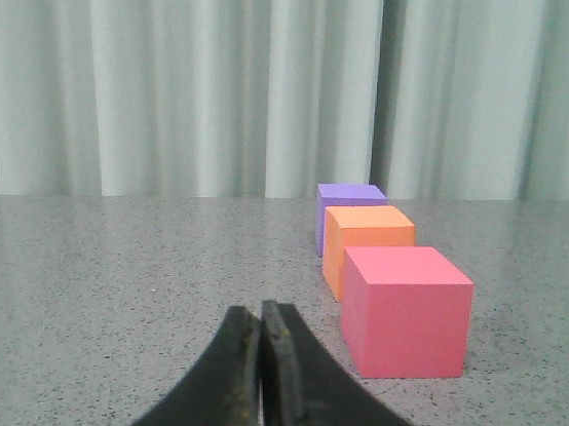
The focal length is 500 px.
Measure the width of the red-pink cube seen at (407,302) from the image. Answer: 8.1 cm
